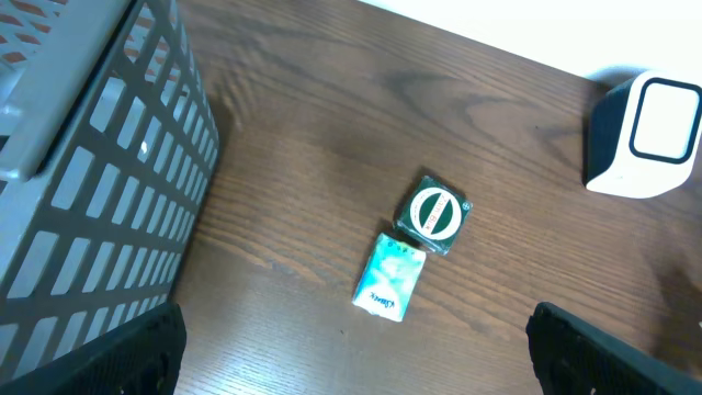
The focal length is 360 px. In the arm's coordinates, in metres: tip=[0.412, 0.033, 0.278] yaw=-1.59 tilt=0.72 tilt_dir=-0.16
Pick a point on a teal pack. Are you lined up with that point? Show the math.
Teal pack: at (396, 261)
Going straight down, the gripper lands at: (317, 299)
Offset right in the picture ≈ 0.075 m
Offset up in the picture ≈ 0.038 m
Picture right, in the arm's axes = (cos(yaw), sin(yaw)) = (cos(-1.59), sin(-1.59)) = (-0.019, -1.000)
Picture up, in the arm's axes = (-sin(yaw), cos(yaw)) = (1.000, -0.019)
Move = offset right × picture right + offset up × picture up = 0.075 × (-0.019, -1.000) + 0.038 × (1.000, -0.019) = (0.037, -0.076) m
Goal = tip + move = (0.412, 0.033) + (0.037, -0.076) = (0.449, -0.043) m
Distance to move = √(0.037² + (-0.076)²) = 0.085 m
Lined up (within 0.02 m)? 0.085 ≥ 0.02, so no
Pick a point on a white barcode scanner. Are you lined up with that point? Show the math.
White barcode scanner: at (644, 119)
Going straight down, the gripper lands at: (317, 299)
Offset right in the picture ≈ 0.332 m
Offset up in the picture ≈ 0.186 m
Picture right, in the arm's axes = (cos(yaw), sin(yaw)) = (cos(-1.59), sin(-1.59)) = (-0.019, -1.000)
Picture up, in the arm's axes = (-sin(yaw), cos(yaw)) = (1.000, -0.019)
Move = offset right × picture right + offset up × picture up = 0.332 × (-0.019, -1.000) + 0.186 × (1.000, -0.019) = (0.180, -0.336) m
Goal = tip + move = (0.412, 0.033) + (0.180, -0.336) = (0.592, -0.303) m
Distance to move = √(0.180² + (-0.336)²) = 0.381 m
Lined up (within 0.02 m)? 0.381 ≥ 0.02, so no
